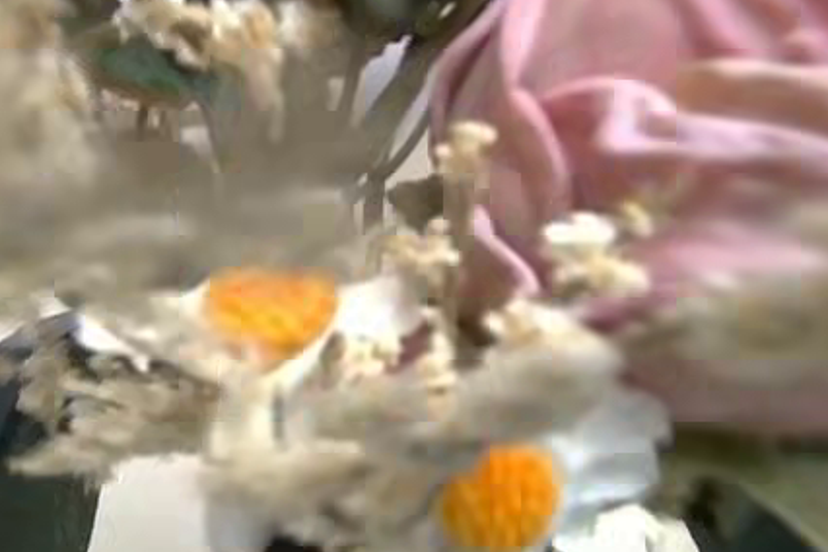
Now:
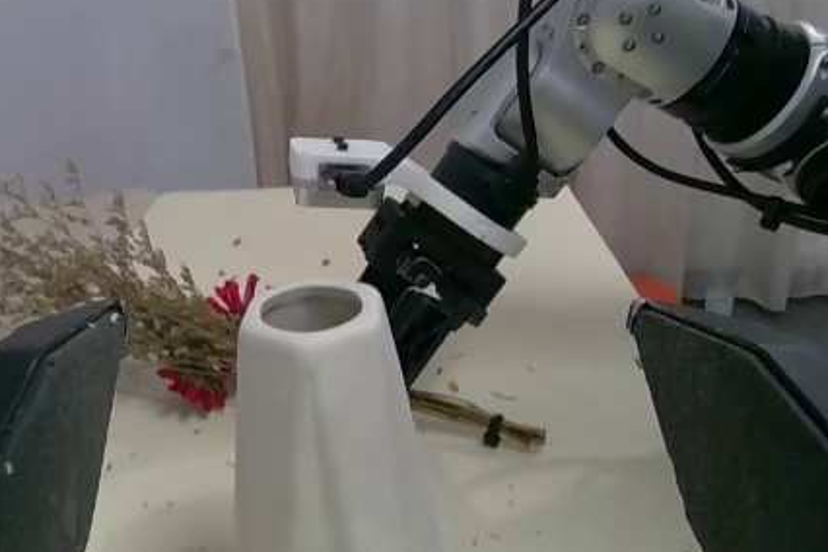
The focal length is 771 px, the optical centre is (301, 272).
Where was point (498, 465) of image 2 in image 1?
out of view
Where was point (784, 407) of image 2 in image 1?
on the gripper
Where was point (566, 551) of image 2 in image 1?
out of view
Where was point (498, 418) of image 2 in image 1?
out of view
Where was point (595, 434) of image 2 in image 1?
out of view
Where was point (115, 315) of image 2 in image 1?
on the gripper
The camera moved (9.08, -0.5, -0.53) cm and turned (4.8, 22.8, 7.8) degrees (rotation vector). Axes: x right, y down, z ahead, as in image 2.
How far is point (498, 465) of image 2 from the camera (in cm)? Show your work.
In image 1: out of view, so can't triangulate
Depth: about 36.2 cm
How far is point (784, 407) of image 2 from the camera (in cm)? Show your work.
In image 1: it moves with the camera, so can't triangulate
Depth: about 7.2 cm
